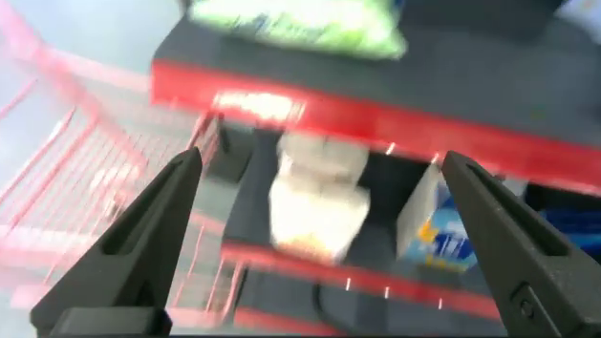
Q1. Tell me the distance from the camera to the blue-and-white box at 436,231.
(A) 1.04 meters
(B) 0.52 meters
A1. B

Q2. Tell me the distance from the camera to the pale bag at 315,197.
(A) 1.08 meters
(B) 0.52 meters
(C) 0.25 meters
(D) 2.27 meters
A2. B

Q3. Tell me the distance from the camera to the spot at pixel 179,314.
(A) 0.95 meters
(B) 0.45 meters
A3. A

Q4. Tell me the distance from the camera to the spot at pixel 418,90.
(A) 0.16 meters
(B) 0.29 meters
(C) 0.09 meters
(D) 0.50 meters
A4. B

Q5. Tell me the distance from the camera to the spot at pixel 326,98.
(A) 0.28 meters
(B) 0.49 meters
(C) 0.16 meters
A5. A

